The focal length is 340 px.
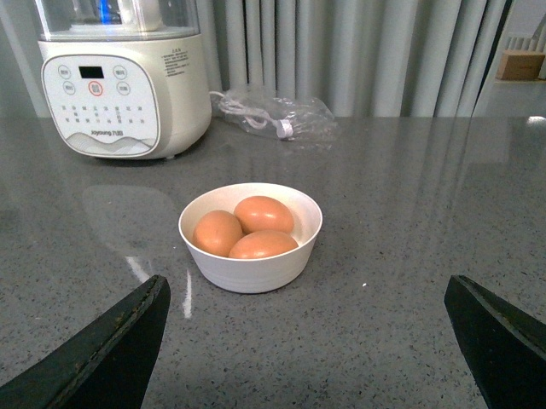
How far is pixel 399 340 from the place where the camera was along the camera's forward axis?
0.230 meters

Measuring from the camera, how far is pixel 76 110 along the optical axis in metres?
0.437

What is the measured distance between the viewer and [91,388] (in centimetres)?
6.7

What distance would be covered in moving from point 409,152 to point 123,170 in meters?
0.434

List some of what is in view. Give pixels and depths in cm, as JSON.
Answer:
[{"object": "bowl", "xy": [251, 276], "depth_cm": 24.7}]

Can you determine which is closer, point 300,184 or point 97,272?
point 97,272

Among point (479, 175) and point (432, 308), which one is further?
point (479, 175)

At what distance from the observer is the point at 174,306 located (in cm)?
26.0

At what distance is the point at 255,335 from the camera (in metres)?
0.235

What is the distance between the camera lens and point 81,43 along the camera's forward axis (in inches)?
15.85

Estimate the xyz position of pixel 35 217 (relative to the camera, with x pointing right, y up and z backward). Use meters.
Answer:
(-0.266, -0.010, -0.375)

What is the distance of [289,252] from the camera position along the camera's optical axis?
24.1 cm

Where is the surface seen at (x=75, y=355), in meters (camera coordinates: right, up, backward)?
(-0.040, -0.030, -0.068)

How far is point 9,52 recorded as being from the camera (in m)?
0.668

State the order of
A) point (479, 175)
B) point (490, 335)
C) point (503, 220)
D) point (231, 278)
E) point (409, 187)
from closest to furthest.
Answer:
1. point (490, 335)
2. point (231, 278)
3. point (503, 220)
4. point (409, 187)
5. point (479, 175)

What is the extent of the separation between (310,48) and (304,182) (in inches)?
13.76

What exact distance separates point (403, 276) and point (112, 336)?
25.8cm

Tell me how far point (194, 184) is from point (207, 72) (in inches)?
13.57
